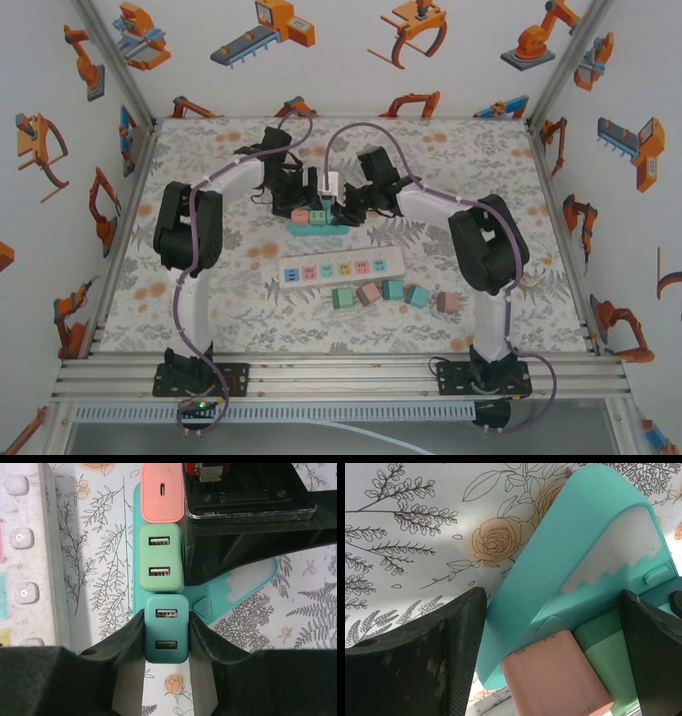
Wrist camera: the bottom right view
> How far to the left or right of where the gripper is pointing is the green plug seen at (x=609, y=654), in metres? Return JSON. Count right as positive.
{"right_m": 0.030}
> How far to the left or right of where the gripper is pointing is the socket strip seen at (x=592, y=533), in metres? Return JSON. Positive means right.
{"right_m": 0.016}
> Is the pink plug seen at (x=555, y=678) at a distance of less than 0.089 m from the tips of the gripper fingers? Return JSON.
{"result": true}
